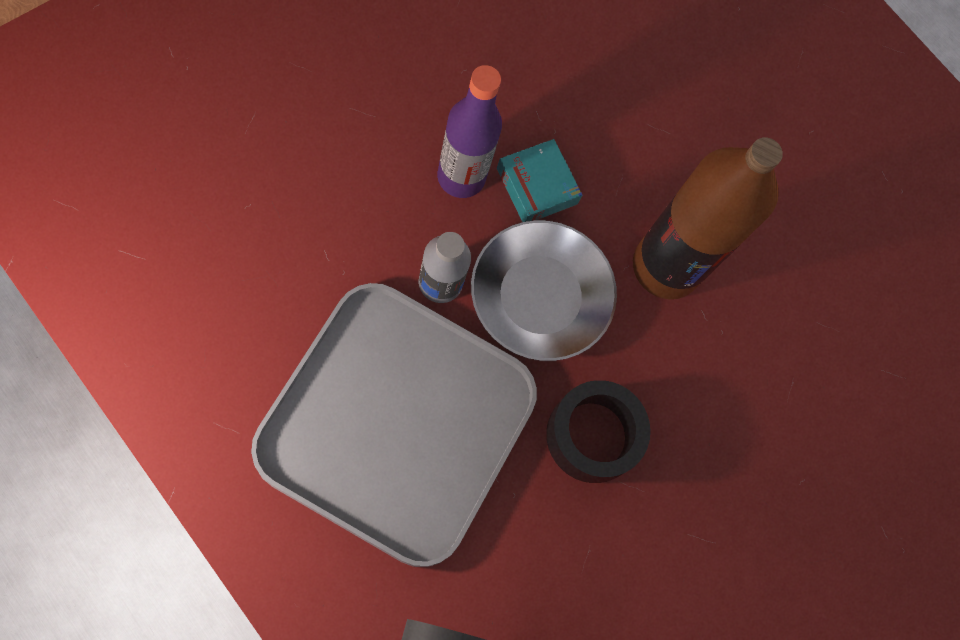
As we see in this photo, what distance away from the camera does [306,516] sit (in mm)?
1106

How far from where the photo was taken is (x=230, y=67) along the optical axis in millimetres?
1250

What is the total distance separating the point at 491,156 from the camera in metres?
1.156

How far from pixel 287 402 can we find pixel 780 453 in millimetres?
574

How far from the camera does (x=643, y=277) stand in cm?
121.7

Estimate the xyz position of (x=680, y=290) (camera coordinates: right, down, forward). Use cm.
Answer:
(23.7, -3.5, 120.1)

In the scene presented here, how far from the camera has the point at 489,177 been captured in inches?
49.22

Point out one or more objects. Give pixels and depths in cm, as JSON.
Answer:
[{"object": "bottle", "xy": [444, 267], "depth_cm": 110.3}]

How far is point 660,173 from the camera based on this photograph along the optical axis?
128.1 cm

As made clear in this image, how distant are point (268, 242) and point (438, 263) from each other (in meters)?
0.223

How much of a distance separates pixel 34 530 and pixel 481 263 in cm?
101.1

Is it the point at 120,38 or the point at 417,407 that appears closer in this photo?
the point at 417,407

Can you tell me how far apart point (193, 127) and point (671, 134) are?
59.4 cm

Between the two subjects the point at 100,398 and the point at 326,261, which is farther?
the point at 326,261

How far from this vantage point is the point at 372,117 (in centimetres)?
125.4

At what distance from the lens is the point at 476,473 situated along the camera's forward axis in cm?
113.9

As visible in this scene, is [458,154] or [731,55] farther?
[731,55]

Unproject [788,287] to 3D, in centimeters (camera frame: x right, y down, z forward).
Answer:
(38.1, -4.0, 125.7)
